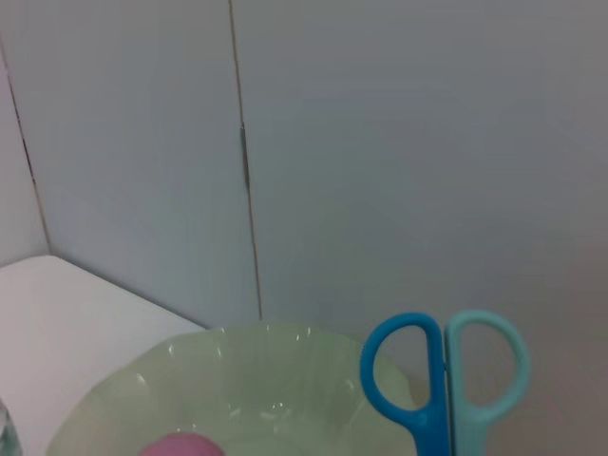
Q: For this image, determine the depth of the spot at 233,322.
A. 83.1 centimeters
B. 52.3 centimeters
A: B
Q: Along the optical axis, what's the offset from the spot at 278,70 to the spot at 1,386?
A. 9.4 centimeters
B. 62.6 centimeters
C. 33.2 centimeters
D. 17.7 centimeters
A: A
Q: Guess how far the spot at 560,128 is from the lens.
A. 8.3 centimeters
B. 28.1 centimeters
C. 15.3 centimeters
D. 51.5 centimeters
A: B
Q: From this vantage point, how far off is the spot at 165,316?
A. 31.2 centimeters
B. 58.2 centimeters
A: B
Q: Need the closer of the spot at 530,74 and the spot at 540,438 to the camera.
A. the spot at 540,438
B. the spot at 530,74
A: B
Q: For the log: distance between the spot at 278,70 and the spot at 530,74?
A. 1.7 centimeters
B. 7.9 centimeters
C. 17.2 centimeters
D. 3.6 centimeters
A: C
